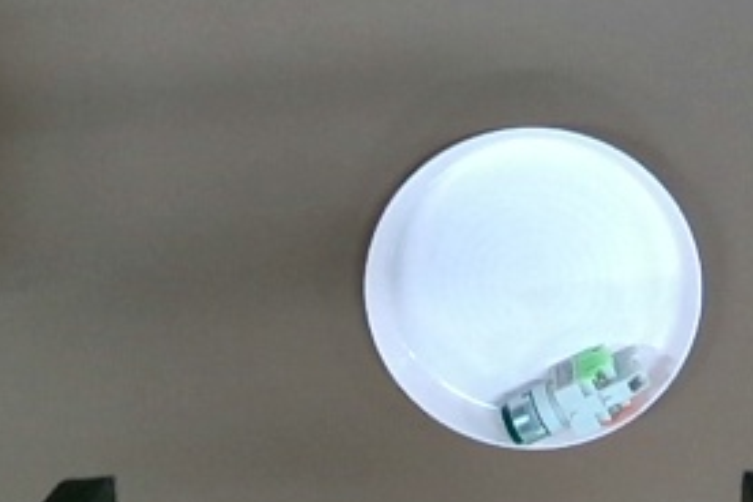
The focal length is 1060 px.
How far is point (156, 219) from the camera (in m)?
0.597
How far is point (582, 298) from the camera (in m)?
0.592
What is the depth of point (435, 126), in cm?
58.3
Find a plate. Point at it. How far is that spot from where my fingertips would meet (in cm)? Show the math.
Where the fingertips would meet: pixel (430, 495), depth ≈ 16.4 cm
Plate: pixel (533, 249), depth ≈ 58.8 cm
Forward = object depth - fingertip depth = 58.8 - 16.4 = 42.4 cm
Right of the fingertips ≈ 2.9 cm
Down from the fingertips ≈ 1.7 cm
Straight-line distance = √(forward² + right² + down²) = √(42.4² + 2.9² + 1.7²) = 42.5 cm
